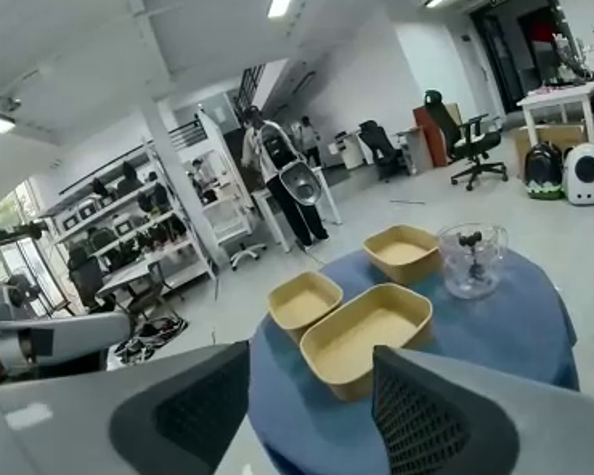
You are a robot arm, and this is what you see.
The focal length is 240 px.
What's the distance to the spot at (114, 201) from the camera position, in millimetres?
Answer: 2653 mm
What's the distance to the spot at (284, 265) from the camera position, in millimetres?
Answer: 2496 mm
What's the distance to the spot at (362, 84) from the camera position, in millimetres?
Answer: 3905 mm
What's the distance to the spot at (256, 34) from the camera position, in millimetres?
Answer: 2785 mm
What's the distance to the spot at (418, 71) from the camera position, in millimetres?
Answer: 2973 mm
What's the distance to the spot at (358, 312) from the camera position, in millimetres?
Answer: 351 mm
